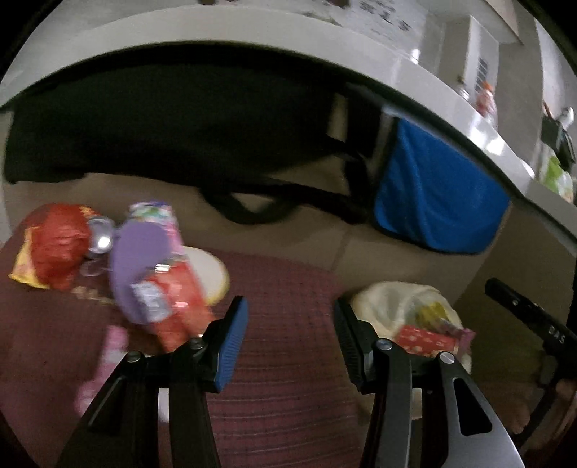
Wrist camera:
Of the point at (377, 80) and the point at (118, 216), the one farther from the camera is the point at (118, 216).
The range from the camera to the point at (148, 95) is 177 millimetres.
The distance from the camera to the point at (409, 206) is 281 millimetres.
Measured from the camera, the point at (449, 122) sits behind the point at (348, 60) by 35 millimetres.
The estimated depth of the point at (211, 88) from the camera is 189 millimetres.
